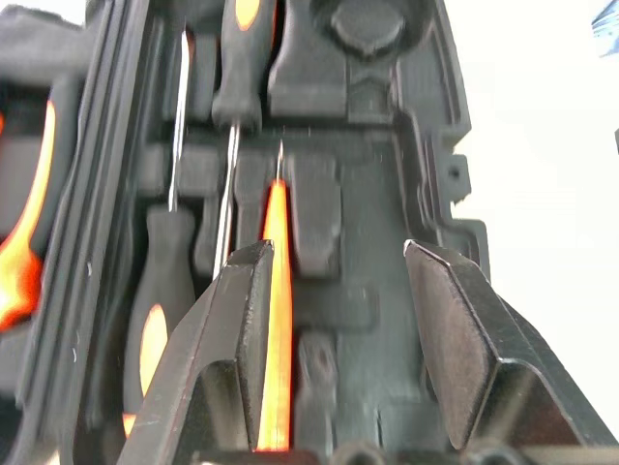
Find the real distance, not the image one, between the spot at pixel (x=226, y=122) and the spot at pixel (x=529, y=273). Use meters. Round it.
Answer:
0.15 m.
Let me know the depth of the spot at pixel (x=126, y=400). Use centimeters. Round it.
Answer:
13 cm.
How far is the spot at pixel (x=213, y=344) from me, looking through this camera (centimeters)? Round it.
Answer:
6 cm.
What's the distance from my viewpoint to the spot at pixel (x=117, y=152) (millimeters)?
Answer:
151 mm.
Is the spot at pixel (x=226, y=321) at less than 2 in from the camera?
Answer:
No.
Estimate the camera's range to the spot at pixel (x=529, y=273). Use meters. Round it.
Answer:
0.17 m.
